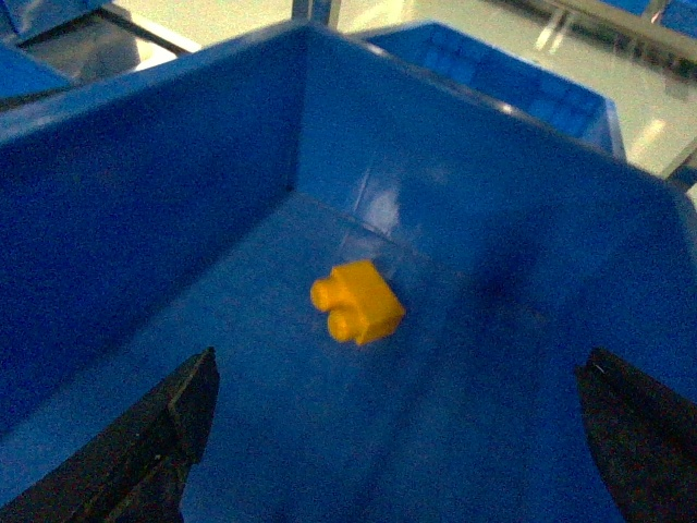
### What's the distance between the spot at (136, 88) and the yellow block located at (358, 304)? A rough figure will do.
21 centimeters

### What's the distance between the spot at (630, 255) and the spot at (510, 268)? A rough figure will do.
11 centimeters

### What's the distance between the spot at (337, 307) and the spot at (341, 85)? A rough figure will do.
20 centimeters

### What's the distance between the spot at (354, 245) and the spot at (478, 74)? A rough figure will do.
50 centimeters

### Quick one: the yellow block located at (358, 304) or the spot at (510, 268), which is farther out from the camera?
the spot at (510, 268)

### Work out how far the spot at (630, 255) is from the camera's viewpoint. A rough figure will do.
34 centimeters

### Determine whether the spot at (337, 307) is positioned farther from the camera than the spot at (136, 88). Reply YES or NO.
YES

